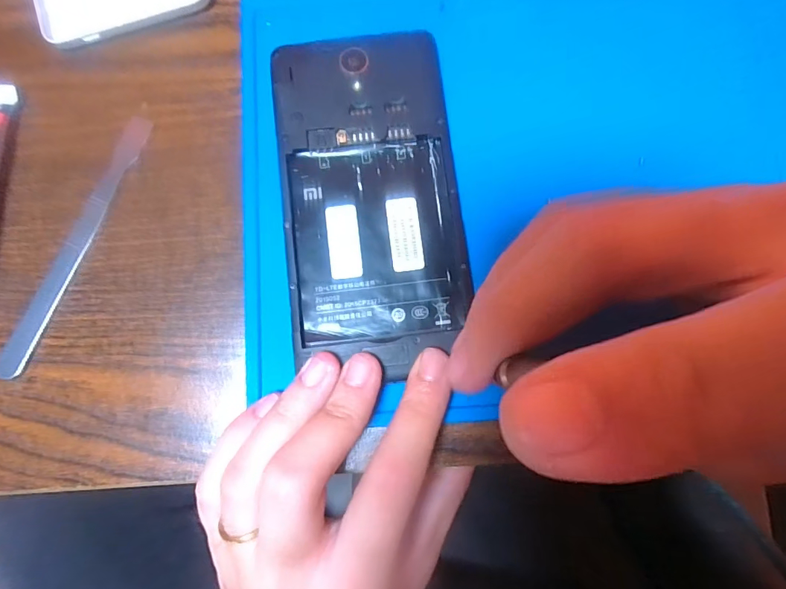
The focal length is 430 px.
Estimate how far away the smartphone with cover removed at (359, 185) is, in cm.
18.0
